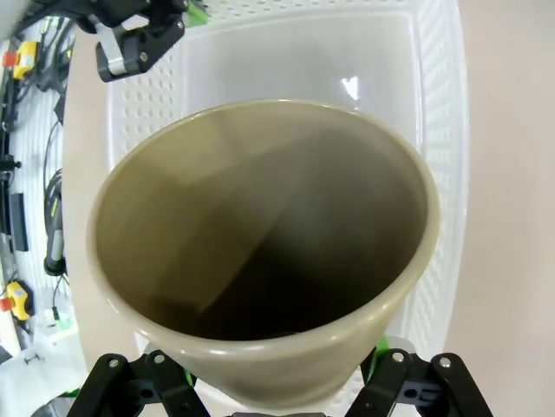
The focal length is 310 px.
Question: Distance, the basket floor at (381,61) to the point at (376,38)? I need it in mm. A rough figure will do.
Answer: 20

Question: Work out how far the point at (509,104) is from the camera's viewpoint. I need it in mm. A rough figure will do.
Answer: 179

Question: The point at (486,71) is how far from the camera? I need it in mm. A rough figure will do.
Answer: 181

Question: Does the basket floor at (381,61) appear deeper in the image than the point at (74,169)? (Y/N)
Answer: N.

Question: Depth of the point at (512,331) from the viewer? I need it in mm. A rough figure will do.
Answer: 197

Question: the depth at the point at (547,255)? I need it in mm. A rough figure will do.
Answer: 182

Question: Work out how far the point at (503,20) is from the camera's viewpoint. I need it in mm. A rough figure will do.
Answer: 167

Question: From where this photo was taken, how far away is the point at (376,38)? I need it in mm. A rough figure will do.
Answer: 205

